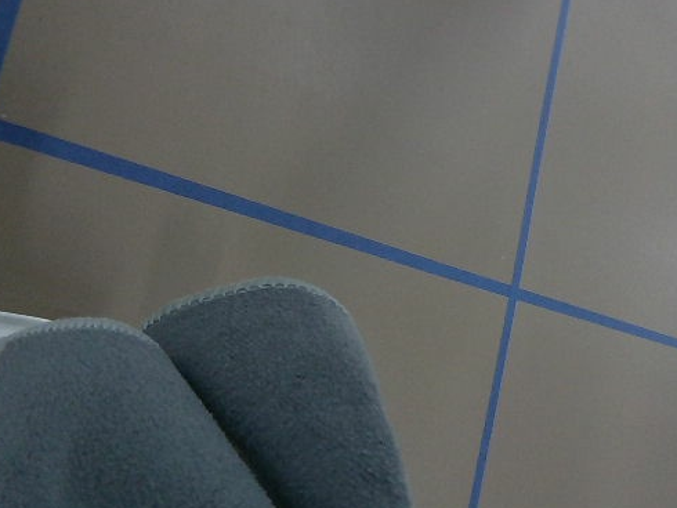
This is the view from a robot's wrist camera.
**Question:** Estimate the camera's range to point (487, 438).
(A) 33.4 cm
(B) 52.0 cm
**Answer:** B

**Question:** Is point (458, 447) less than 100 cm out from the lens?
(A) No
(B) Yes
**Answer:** B

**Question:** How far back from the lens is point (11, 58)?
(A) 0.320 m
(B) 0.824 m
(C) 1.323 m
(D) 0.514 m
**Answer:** A

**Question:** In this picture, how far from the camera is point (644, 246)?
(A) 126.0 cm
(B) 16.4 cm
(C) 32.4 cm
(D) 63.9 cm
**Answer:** D

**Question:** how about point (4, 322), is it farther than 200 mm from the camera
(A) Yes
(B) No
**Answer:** A

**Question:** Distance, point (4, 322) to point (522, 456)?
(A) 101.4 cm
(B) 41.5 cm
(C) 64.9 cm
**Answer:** B

